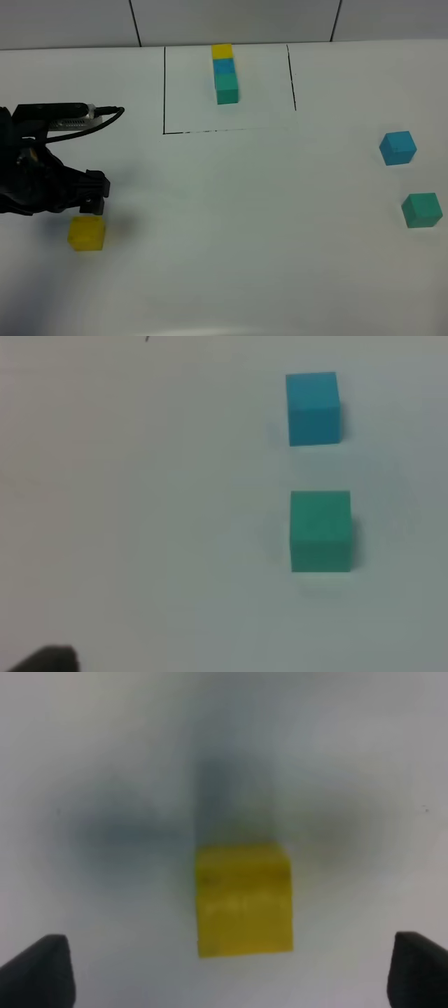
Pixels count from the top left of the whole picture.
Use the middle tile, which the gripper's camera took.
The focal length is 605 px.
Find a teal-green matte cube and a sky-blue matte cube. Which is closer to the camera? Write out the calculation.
Teal-green matte cube: pixel (321, 531), depth ≈ 38.9 cm
Sky-blue matte cube: pixel (314, 410), depth ≈ 45.7 cm
Compare the depths: 38.9 < 45.7
Closer: teal-green matte cube
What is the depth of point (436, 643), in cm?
38.0
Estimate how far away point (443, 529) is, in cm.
43.4
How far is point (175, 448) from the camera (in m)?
0.485
